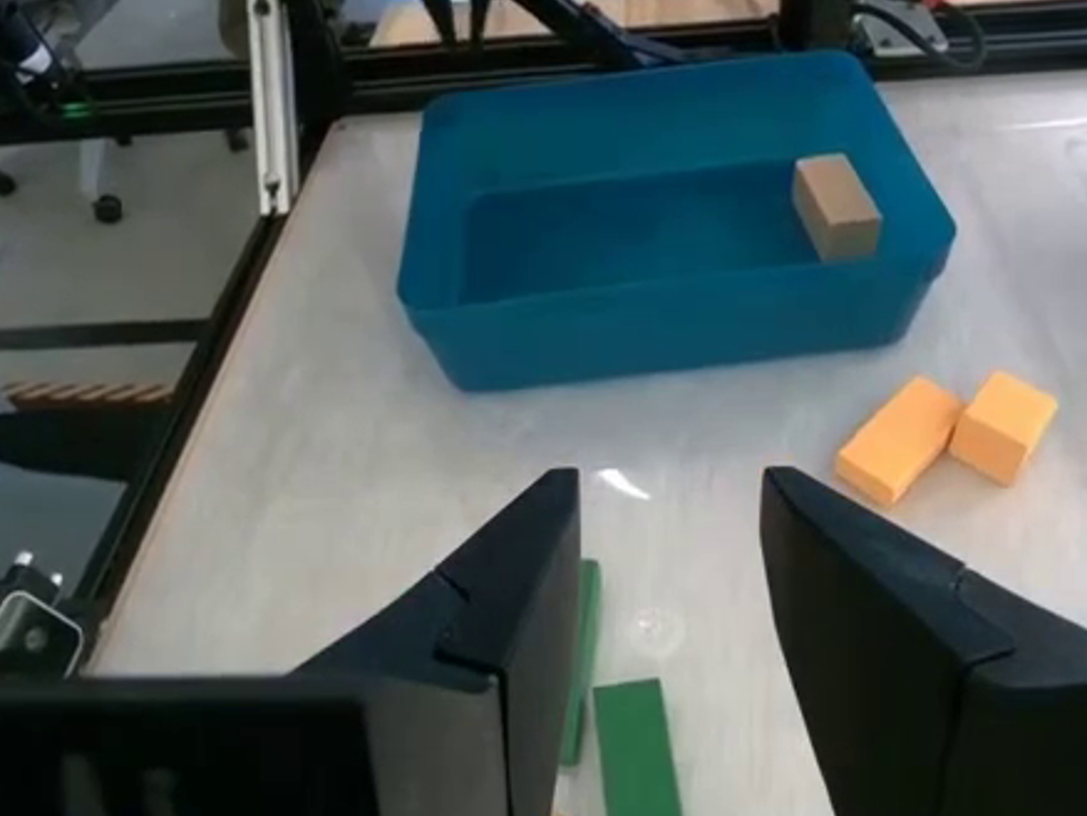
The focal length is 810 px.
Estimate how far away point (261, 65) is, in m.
0.52
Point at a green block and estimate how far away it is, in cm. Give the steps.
Position in the image: (631, 713)
Edges: (601, 761), (672, 751)
Span in the image = sqrt((672 - 601)^2 + (761 - 751)^2) = 72 px
Actual span: about 2.4 cm
Depth = focal length * actual span / span in the image = 810 * 2.4 / 72 = 27.0 cm
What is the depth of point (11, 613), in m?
0.29
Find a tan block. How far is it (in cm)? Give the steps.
Position in the image: (835, 207)
Edges: (802, 224), (867, 192)
Span in the image = sqrt((867 - 802)^2 + (224 - 192)^2) = 72 px
Actual span: about 3.8 cm
Depth = focal length * actual span / span in the image = 810 * 3.8 / 72 = 42.8 cm
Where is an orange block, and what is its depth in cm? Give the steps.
Position in the image: (897, 445)
Edges: (876, 414), (926, 465)
Span in the image = sqrt((926 - 876)^2 + (465 - 414)^2) = 71 px
Actual span: about 3.0 cm
Depth = focal length * actual span / span in the image = 810 * 3.0 / 71 = 34.2 cm
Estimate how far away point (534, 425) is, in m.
0.39
